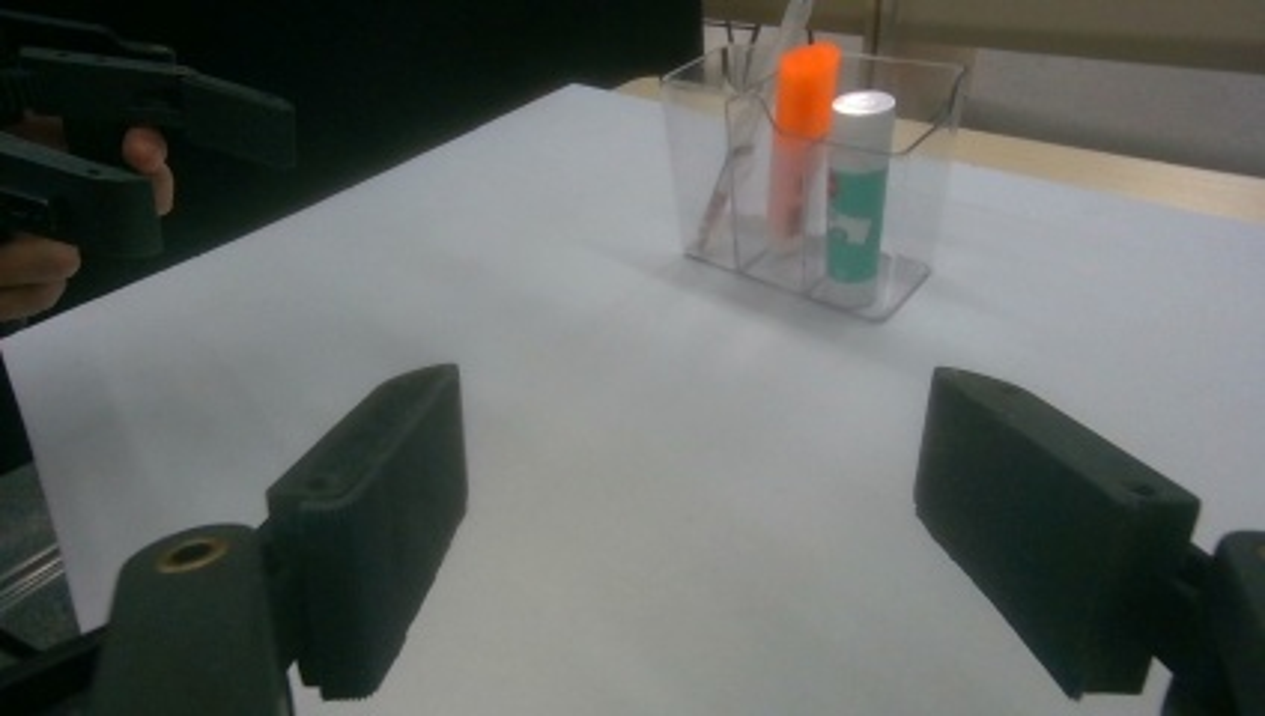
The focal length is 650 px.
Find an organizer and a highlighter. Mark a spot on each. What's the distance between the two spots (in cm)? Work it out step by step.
Organizer: pixel (836, 246), depth ≈ 30.0 cm
Highlighter: pixel (810, 64), depth ≈ 26.8 cm
Offset across the image ≈ 7.3 cm
Depth offset = 30.0 - 26.8 = 3.2 cm
Total distance = √(offset across the image² + depth offset²) = √(7.3² + 3.2²) = 8.0 cm
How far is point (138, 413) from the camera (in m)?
0.34
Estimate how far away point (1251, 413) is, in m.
0.24
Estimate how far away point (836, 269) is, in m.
0.31
